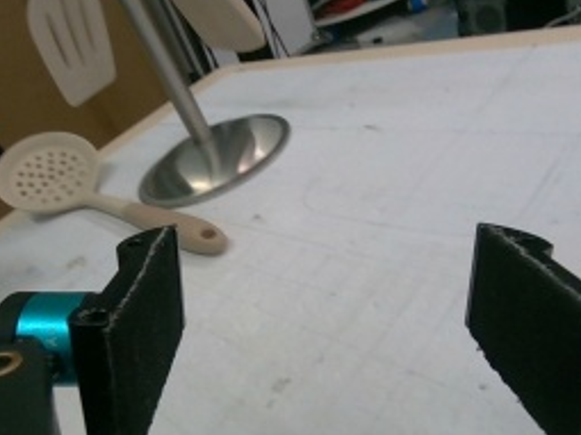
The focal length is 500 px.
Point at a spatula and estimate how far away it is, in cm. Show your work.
Position in the image: (64, 14)
Opposite edges: (36, 43), (103, 21)
Span in the image = √((103 - 36)² + (43 - 21)²) = 71 px
True span ≈ 5.9 cm
Depth = focal length · true span / span in the image = 500 · 5.9 / 71 = 41.5 cm
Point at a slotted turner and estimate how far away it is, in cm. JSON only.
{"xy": [46, 169], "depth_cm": 50.7}
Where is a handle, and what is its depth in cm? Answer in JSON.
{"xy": [203, 240], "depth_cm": 31.3}
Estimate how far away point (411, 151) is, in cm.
33.1
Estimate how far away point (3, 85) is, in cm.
173.3
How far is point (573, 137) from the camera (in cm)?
27.6
